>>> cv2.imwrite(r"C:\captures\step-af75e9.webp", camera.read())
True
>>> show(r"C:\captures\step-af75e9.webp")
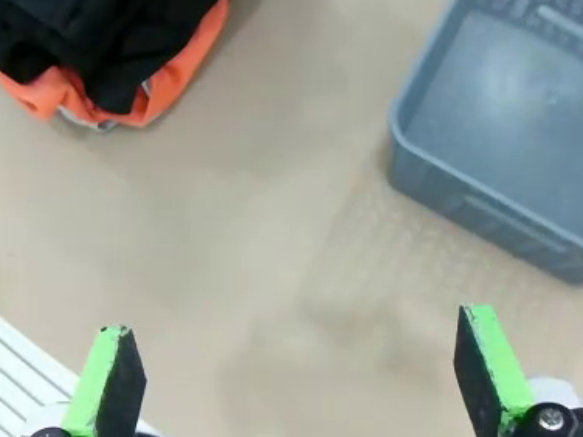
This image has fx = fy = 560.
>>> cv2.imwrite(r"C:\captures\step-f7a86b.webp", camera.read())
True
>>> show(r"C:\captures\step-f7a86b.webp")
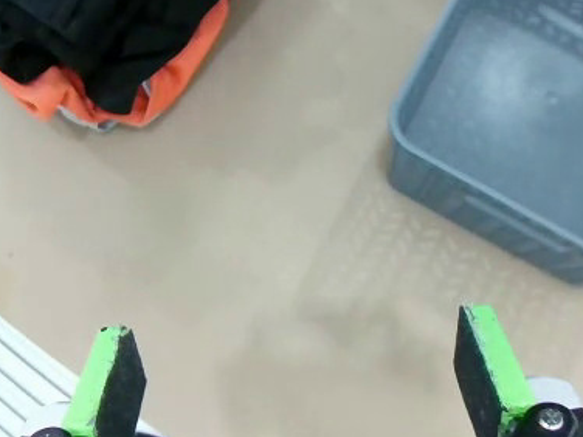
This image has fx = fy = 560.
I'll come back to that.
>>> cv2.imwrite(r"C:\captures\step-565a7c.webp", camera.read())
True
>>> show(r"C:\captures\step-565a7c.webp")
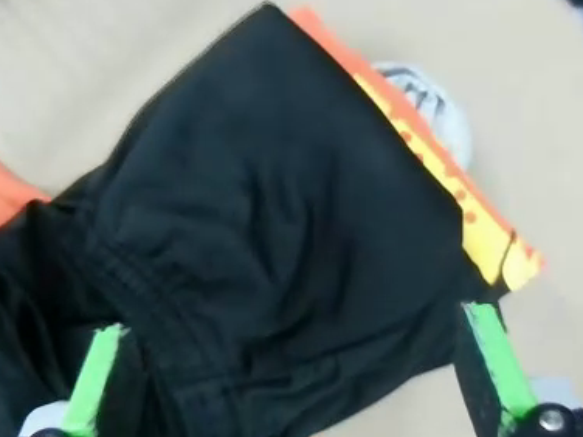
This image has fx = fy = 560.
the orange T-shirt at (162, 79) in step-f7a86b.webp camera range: 43.5 cm
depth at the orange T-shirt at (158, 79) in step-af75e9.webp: 43.4 cm
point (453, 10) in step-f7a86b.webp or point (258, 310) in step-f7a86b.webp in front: point (453, 10) in step-f7a86b.webp
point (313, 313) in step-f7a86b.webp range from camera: 43.6 cm
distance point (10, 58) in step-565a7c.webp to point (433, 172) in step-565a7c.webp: 28.9 cm
